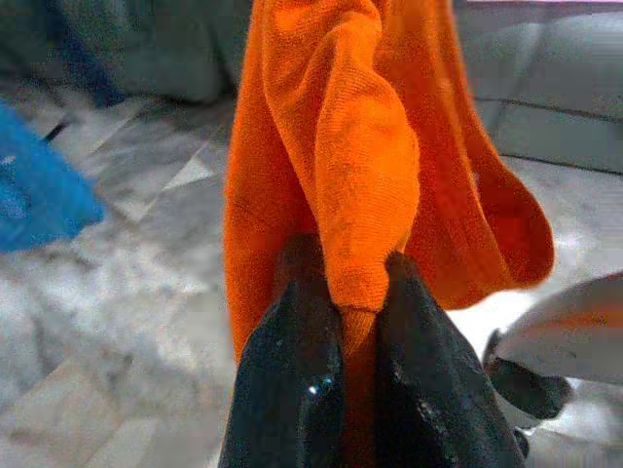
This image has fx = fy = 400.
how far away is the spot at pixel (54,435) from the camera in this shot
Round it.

30 inches

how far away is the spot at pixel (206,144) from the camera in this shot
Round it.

46 inches

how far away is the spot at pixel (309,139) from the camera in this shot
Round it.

4 inches

